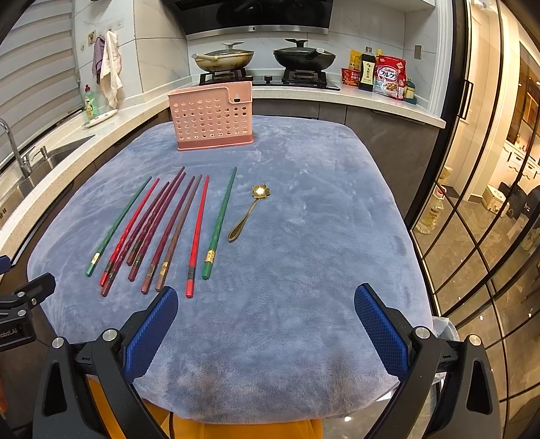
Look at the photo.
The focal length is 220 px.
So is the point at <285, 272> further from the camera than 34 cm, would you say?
no
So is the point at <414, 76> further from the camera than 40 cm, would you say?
yes
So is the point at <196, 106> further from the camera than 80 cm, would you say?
no
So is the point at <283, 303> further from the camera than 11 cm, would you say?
yes
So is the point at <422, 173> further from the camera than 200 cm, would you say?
no
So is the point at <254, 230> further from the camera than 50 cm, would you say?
no
